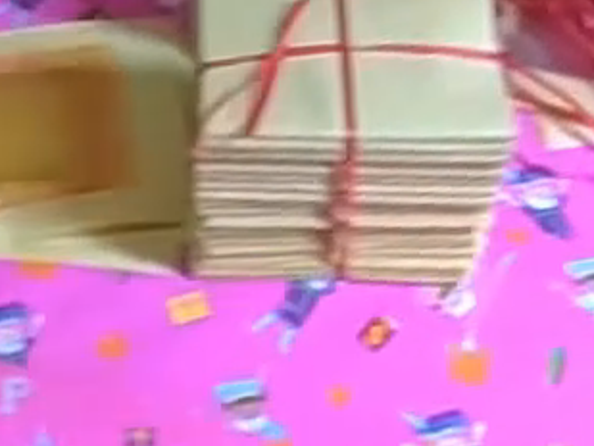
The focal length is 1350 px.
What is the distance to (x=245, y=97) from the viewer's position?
68.4 centimetres

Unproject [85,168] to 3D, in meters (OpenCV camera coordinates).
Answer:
(-0.133, -0.035, 0.844)

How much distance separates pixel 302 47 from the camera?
706 mm

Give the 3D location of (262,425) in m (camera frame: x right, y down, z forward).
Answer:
(-0.019, 0.108, 0.726)

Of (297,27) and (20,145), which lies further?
(20,145)

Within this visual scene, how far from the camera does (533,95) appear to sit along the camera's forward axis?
0.862 metres

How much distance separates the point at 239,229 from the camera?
0.729 metres

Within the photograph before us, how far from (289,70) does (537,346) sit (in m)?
0.220

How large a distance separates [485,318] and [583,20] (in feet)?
0.766

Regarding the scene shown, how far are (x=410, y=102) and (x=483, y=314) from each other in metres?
0.155

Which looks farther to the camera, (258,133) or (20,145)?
(20,145)

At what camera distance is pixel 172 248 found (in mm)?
788

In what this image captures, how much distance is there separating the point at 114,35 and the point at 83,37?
1.9cm

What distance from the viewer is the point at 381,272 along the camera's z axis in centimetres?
77.6

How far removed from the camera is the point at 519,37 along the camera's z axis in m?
0.910

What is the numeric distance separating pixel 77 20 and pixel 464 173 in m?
0.289

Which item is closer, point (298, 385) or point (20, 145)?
point (298, 385)

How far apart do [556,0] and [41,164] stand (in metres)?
0.357

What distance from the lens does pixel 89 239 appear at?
2.578 feet

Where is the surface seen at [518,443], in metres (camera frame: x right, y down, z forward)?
(0.119, 0.119, 0.738)

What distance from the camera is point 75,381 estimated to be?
2.398ft

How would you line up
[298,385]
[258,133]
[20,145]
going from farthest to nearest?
[20,145], [298,385], [258,133]

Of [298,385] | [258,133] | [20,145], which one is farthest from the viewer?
[20,145]
